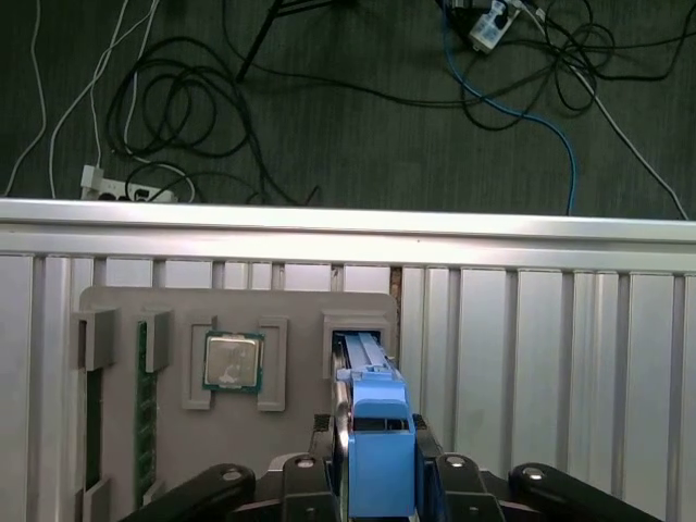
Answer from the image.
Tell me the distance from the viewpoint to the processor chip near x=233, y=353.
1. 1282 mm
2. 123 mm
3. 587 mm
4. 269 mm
4. 269 mm
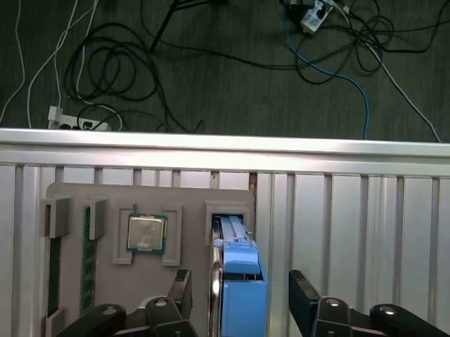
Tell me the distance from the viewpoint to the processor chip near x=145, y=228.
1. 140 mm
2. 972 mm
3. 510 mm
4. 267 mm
4. 267 mm
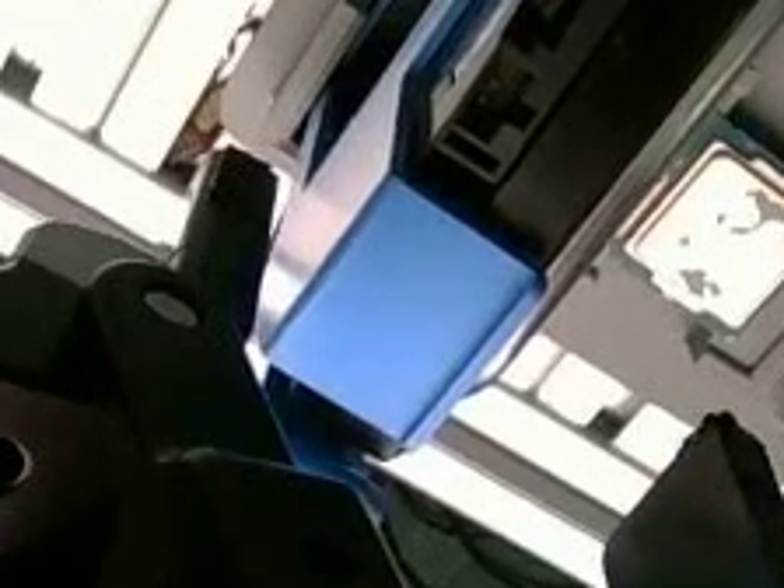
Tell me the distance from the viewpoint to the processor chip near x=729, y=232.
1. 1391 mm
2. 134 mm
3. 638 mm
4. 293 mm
4. 293 mm
